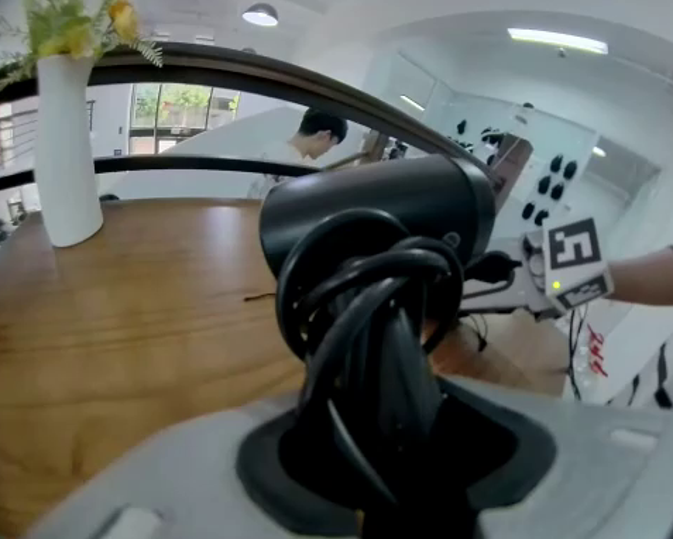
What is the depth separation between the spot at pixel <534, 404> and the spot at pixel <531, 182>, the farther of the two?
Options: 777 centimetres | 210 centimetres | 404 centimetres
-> 210 centimetres
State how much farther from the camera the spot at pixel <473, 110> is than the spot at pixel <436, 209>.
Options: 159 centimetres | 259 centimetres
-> 259 centimetres
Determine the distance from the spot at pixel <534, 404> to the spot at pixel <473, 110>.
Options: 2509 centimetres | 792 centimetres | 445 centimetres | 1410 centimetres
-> 445 centimetres
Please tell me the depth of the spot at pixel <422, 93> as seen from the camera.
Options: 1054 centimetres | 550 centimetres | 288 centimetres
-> 288 centimetres
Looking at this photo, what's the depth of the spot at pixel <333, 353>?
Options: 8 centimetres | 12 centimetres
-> 8 centimetres
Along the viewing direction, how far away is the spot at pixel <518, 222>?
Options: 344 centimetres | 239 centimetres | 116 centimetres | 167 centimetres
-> 239 centimetres
